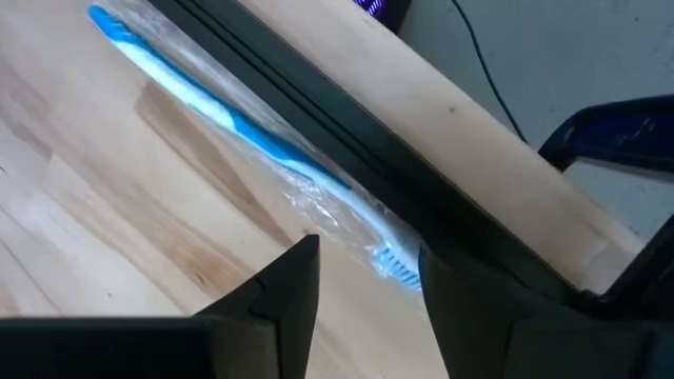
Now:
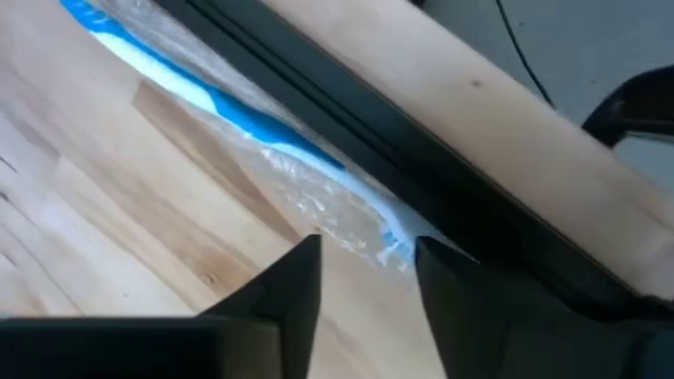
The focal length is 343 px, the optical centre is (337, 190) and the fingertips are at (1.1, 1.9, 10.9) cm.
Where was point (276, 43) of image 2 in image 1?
[284, 67]
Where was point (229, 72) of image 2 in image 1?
[241, 89]
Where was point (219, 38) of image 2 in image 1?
[232, 58]
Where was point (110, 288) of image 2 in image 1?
[93, 288]
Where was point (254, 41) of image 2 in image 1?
[264, 64]
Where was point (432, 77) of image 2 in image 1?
[417, 104]
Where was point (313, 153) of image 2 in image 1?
[321, 172]
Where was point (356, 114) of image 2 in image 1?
[358, 137]
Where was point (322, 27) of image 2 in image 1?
[323, 55]
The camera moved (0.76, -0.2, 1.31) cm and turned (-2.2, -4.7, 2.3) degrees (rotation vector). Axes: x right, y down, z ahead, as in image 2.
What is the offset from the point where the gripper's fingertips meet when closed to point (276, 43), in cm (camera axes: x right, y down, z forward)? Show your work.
Same point in image 1: (284, 67)
Lens distortion: small
Without the rotation = (284, 67) rotated by (2.2, 4.7, -2.3) degrees = (307, 55)
Shift in x = 307 - 276 = 31 px
Pixels from centre = 307 - 337 = -30 px
Depth = (focal length × move right - pixels from centre × move ahead) / shift = (343 × 0.76 - (-30) × 1.31) / 31 = (260.68 - (-39.3)) / 31 = 299.98 / 31 = 9.7 cm
Right of the camera = (x - centre x) × depth / focal length = (276 - 337) × 9.7 / 343 = -1.7 cm
Down from the camera = (y - centre y) × depth / focal length = (43 - 190) × 9.7 / 343 = -4.2 cm
From the fingertips = (right, down, depth) - fingertips = (-1.7, -4.2, 9.7) - (1.1, 1.9, 10.9) = (-2.8, -6.1, -1.2) cm
Between the fingers? no
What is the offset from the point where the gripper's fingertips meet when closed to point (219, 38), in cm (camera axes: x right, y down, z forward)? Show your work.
Same point in image 1: (232, 58)
Lens distortion: small
Without the rotation = (232, 58) rotated by (2.2, 4.7, -2.3) degrees = (255, 50)
Shift in x = 255 - 219 = 36 px
Pixels from centre = 255 - 337 = -82 px
Depth = (focal length × move right - pixels from centre × move ahead) / shift = (343 × 0.76 - (-82) × 1.31) / 36 = (260.68 - (-107.42)) / 36 = 368.1 / 36 = 10.2 cm
Right of the camera = (x - centre x) × depth / focal length = (219 - 337) × 10.2 / 343 = -3.5 cm
Down from the camera = (y - centre y) × depth / focal length = (38 - 190) × 10.2 / 343 = -4.5 cm
From the fingertips = (right, down, depth) - fingertips = (-3.5, -4.5, 10.2) - (1.1, 1.9, 10.9) = (-4.6, -6.4, -0.7) cm
Between the fingers? no
